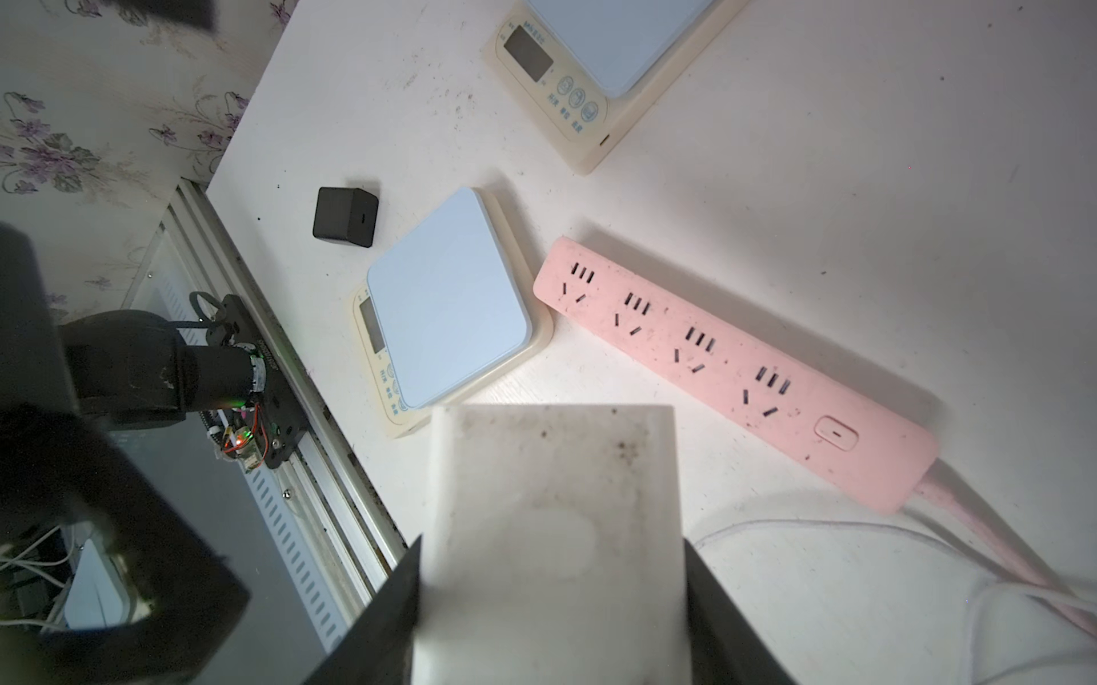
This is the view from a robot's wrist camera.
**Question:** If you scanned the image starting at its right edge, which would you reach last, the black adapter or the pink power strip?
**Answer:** the black adapter

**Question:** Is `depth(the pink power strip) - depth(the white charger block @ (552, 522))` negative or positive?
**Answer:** positive

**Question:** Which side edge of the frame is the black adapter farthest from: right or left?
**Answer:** right

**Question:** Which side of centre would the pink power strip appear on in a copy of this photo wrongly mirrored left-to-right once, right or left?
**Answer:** left

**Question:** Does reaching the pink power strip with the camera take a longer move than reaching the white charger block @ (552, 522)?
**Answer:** yes

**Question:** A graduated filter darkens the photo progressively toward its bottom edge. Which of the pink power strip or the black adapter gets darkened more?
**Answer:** the pink power strip

